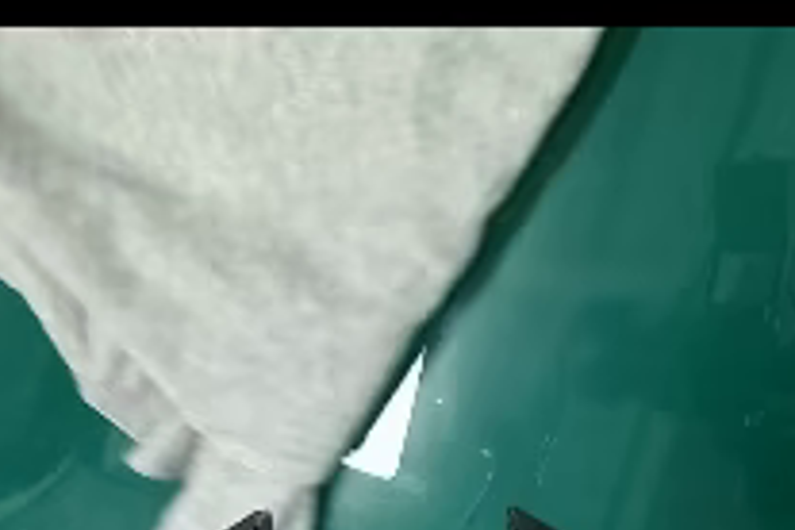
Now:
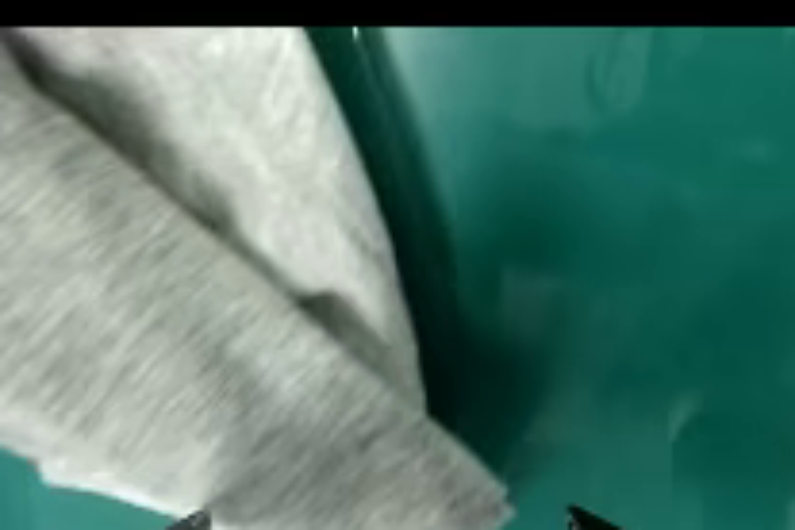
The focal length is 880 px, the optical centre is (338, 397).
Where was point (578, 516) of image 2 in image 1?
on the gripper
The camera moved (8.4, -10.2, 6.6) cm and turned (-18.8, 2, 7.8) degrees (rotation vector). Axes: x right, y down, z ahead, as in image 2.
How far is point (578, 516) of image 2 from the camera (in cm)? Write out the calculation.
Same point in image 1: it moves with the camera, so can't triangulate
Depth ≈ 16.1 cm
